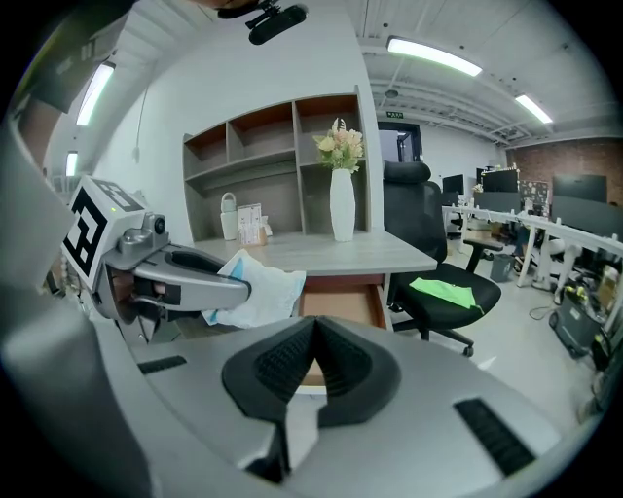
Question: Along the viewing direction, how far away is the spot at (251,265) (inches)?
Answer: 5.4

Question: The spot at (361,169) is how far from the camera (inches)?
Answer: 20.5

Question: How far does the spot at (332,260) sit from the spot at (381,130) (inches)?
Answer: 170.9

